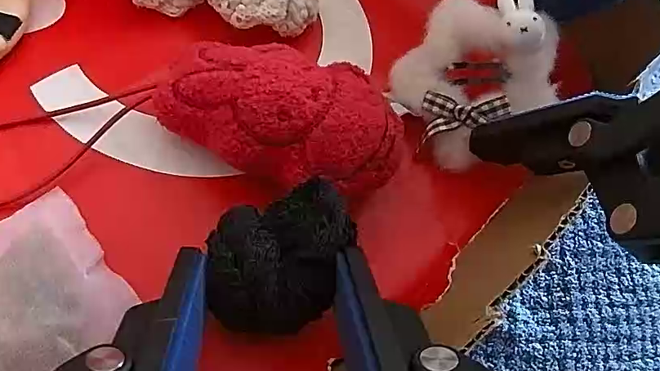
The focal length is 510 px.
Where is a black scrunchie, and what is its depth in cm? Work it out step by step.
Pixel: (274, 261)
Endpoints: (262, 213), (303, 325)
Size in the image = sqrt((303 - 262)^2 + (325 - 213)^2) = 119 px
True size: about 2.9 cm
Distance = focal length * true size / size in the image = 510 * 2.9 / 119 = 12.4 cm
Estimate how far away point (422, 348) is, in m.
0.079
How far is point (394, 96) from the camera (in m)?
0.176
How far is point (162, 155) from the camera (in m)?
0.156
